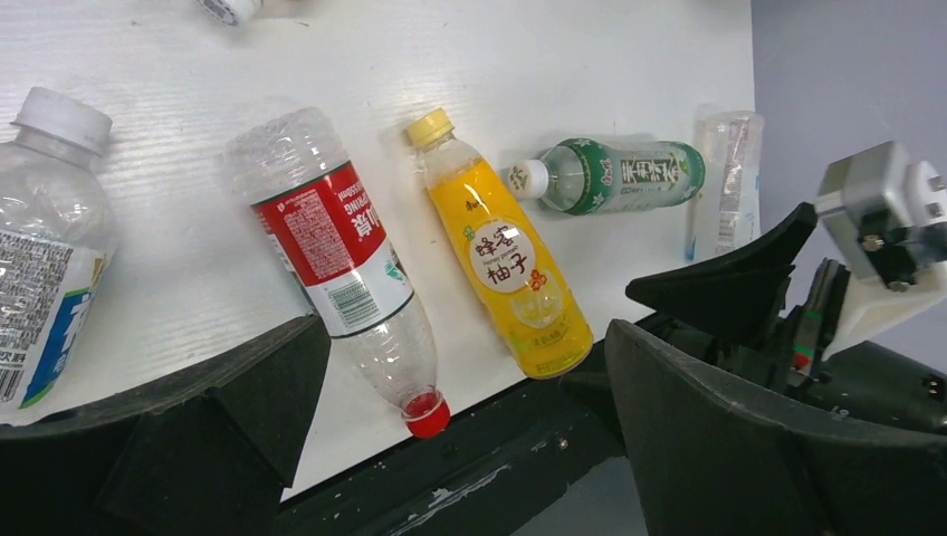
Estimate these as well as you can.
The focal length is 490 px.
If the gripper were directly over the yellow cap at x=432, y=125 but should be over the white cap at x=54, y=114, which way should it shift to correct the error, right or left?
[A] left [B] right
[A]
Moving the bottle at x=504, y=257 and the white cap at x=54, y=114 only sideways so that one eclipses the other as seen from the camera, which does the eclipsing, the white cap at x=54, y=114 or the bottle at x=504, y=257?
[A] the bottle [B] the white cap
[B]
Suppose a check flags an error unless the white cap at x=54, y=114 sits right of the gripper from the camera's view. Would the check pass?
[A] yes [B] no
[B]
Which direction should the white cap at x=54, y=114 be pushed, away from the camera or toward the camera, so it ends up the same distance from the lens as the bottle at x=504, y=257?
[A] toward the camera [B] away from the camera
[B]
